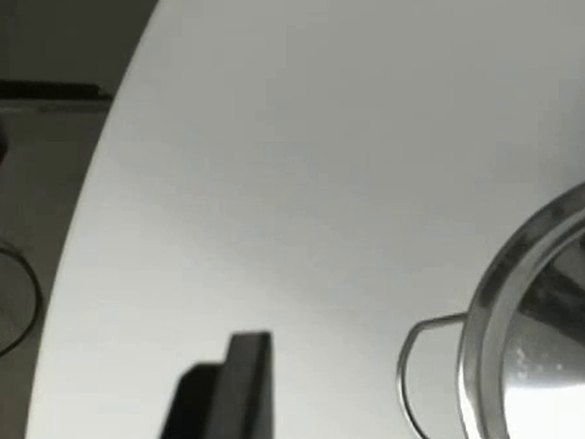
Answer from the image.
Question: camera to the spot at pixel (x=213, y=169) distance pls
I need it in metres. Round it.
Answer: 0.32 metres.

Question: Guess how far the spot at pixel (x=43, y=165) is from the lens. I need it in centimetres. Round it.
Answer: 127 centimetres.

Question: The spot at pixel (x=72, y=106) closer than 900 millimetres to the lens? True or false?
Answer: True.

